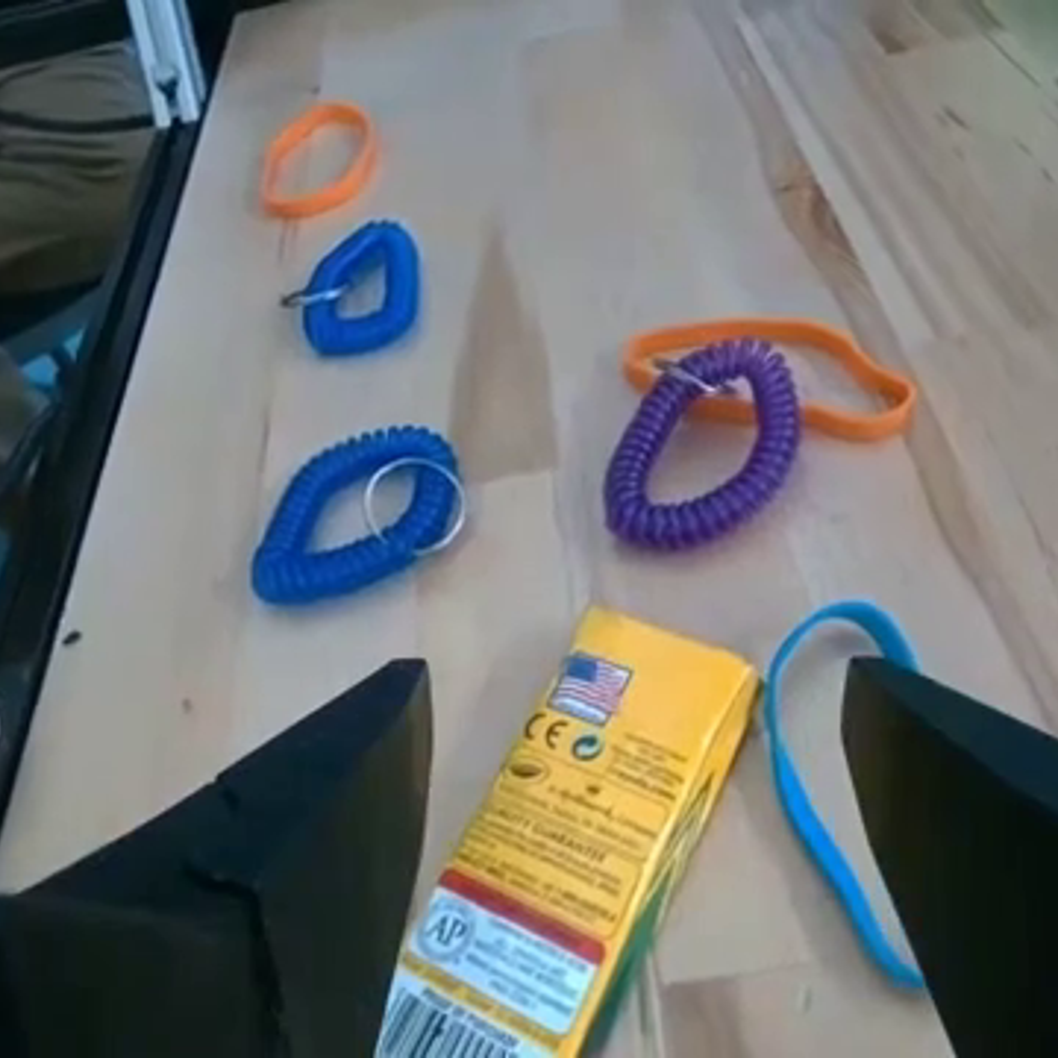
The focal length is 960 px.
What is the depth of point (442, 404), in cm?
26.9
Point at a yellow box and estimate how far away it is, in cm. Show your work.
Position in the image: (577, 824)
Edge pixels: (477, 814), (657, 908)
Size in the image = √((657 - 477)² + (908 - 814)²) = 203 px
Real size ≈ 3.6 cm
Distance from the camera = focal length · real size / size in the image = 960 · 3.6 / 203 = 17.0 cm
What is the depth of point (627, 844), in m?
0.17
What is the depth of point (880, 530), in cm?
21.6
